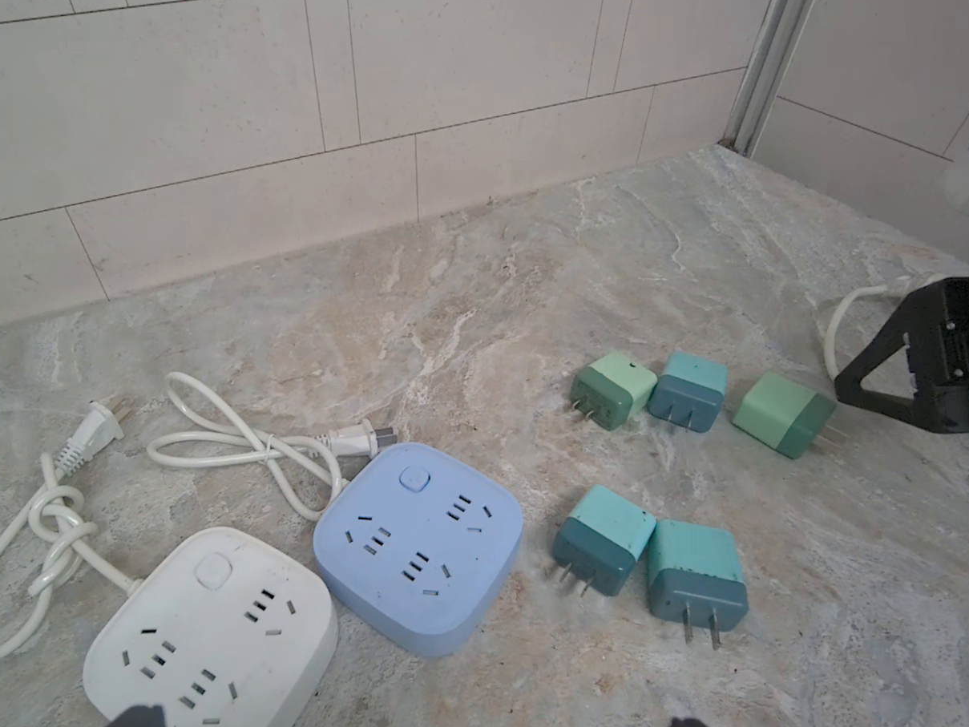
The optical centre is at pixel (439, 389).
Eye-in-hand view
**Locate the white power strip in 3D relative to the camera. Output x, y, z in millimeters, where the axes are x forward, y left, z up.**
(252, 94, -97)

